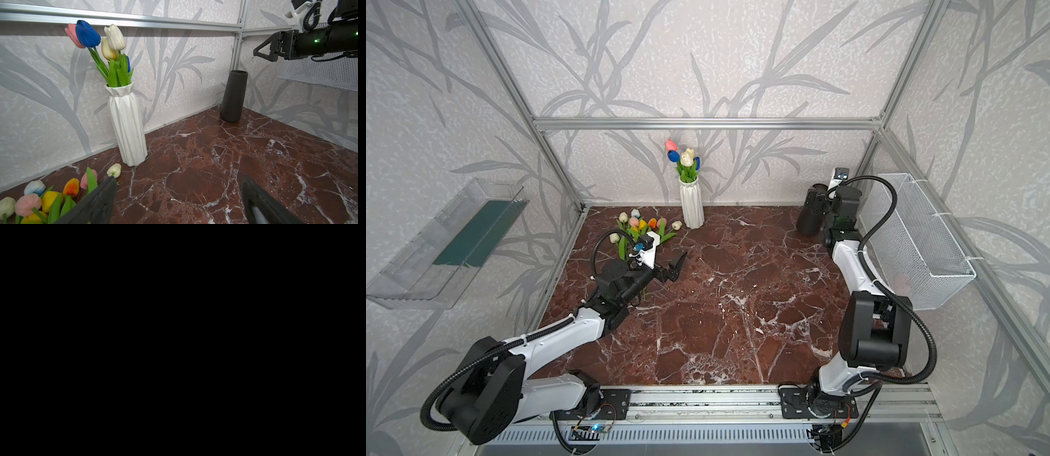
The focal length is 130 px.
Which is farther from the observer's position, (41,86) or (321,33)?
(41,86)

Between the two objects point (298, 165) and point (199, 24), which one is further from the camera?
point (199, 24)

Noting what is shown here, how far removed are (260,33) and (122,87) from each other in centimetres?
68.4

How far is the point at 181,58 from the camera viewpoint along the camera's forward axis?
56.8cm

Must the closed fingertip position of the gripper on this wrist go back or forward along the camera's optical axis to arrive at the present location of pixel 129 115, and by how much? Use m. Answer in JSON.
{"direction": "forward", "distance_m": 0.234}

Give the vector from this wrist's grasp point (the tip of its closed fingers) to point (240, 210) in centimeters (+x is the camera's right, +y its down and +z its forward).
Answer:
(14.5, 16.6, 19.8)

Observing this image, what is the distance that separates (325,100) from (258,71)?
288 millimetres

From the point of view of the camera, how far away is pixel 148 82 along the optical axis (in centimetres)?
51.9

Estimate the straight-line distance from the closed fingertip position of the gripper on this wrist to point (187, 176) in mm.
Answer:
305

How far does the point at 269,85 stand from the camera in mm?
658

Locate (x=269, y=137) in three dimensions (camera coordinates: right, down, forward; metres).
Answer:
(0.373, 0.097, 0.512)

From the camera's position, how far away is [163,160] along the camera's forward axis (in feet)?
1.379

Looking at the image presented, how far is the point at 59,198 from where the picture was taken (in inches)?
11.32

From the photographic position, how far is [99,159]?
0.430 m

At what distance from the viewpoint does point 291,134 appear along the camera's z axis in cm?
52.5

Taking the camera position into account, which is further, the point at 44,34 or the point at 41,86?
the point at 41,86

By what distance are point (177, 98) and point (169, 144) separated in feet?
0.764

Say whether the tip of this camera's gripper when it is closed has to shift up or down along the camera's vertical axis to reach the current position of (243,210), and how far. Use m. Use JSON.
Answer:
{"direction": "down", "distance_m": 0.165}

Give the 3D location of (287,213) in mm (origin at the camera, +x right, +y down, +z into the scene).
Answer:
(52, 46, 60)

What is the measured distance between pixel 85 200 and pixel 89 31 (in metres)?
0.276

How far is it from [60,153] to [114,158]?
0.180 m

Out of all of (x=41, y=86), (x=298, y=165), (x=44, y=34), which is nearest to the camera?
(x=44, y=34)

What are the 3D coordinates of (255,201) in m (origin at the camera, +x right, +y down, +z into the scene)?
(0.047, 0.051, 0.075)

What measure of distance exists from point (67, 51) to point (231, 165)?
1.893 ft

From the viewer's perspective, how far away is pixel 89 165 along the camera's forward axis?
409mm

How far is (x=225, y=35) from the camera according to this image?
0.667 meters

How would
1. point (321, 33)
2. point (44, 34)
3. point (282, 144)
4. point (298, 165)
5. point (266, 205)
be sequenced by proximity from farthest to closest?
1. point (282, 144)
2. point (298, 165)
3. point (44, 34)
4. point (321, 33)
5. point (266, 205)
